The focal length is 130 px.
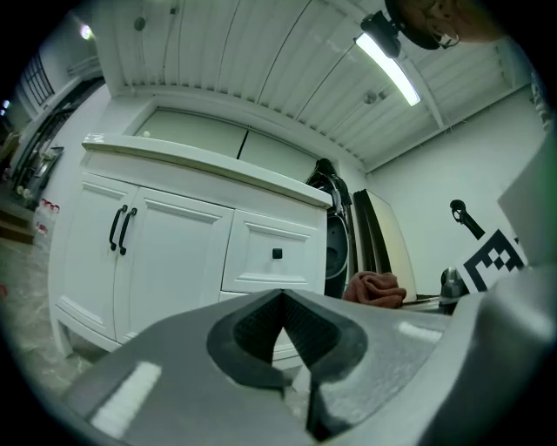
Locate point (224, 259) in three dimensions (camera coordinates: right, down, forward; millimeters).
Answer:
(-142, 95, 325)

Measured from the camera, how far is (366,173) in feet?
8.585

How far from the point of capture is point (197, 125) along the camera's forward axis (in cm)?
159.2

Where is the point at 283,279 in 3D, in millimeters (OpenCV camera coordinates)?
(13, 169, 376)

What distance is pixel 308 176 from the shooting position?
2213mm

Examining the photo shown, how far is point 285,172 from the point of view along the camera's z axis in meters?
2.033

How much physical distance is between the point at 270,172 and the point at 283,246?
0.240m

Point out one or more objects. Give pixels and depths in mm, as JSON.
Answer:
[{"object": "cloth", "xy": [376, 287], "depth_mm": 127}]

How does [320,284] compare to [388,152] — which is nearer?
[320,284]

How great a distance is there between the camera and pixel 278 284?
36.4cm

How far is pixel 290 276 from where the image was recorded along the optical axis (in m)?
0.389

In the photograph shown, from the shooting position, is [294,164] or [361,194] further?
[294,164]

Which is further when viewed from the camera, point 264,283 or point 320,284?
point 320,284

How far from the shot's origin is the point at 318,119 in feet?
6.239

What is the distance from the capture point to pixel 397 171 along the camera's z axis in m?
2.001

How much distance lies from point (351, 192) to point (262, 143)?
69.94 inches

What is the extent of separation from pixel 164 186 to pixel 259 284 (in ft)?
1.267

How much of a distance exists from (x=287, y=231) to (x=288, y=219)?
0.045 meters
